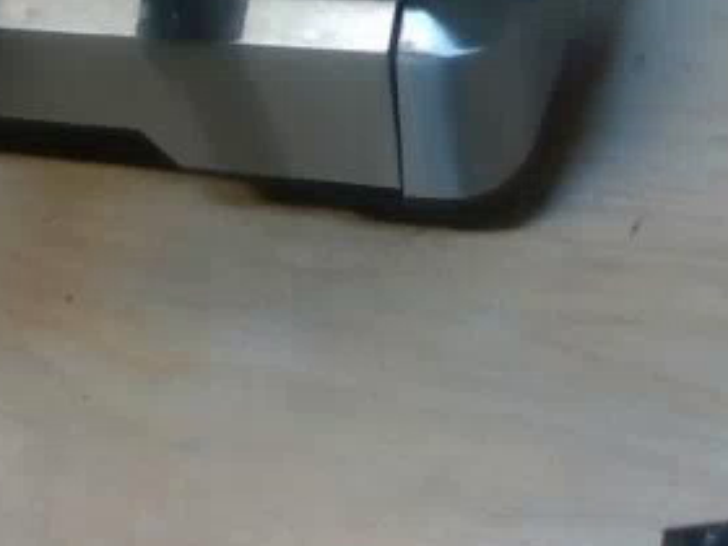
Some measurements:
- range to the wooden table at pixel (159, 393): 35.5 cm.
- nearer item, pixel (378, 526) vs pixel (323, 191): Pixel (378, 526).
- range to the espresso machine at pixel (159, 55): 35.2 cm.
